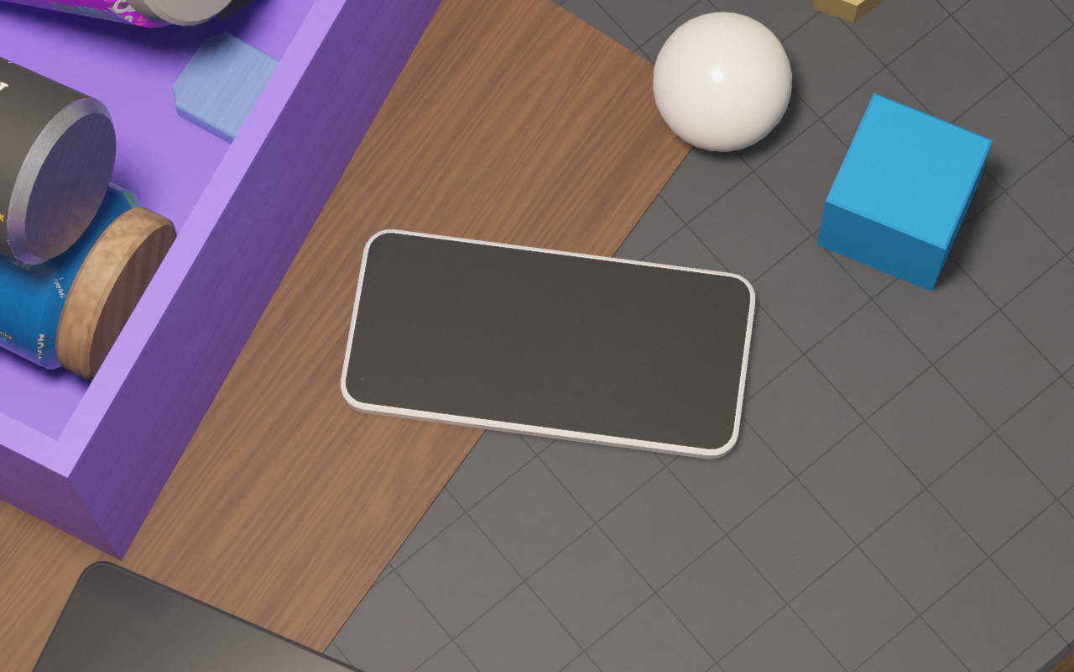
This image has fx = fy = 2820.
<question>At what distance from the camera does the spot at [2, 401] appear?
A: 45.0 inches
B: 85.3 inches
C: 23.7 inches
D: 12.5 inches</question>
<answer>A</answer>
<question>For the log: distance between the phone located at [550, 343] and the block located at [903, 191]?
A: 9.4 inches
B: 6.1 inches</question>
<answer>B</answer>
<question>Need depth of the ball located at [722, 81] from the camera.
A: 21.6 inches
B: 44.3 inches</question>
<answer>B</answer>
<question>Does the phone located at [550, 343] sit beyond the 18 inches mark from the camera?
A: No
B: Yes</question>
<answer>B</answer>
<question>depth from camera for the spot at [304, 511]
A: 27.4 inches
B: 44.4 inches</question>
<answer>B</answer>
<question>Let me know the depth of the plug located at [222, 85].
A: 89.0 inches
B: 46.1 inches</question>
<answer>B</answer>
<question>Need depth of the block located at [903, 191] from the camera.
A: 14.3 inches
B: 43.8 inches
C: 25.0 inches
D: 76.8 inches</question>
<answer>B</answer>
